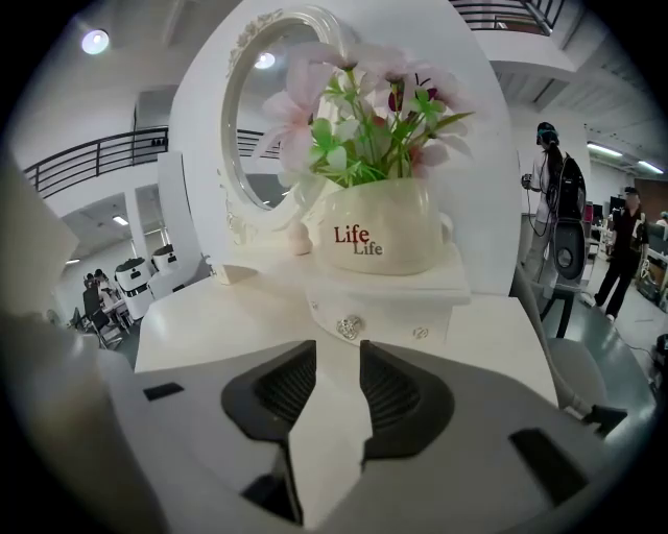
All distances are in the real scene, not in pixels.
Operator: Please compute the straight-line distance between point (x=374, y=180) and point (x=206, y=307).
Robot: I'd say 45.7 centimetres.
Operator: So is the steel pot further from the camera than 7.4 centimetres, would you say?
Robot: I can't spot any steel pot.
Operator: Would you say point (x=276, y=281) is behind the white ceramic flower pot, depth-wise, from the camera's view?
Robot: yes
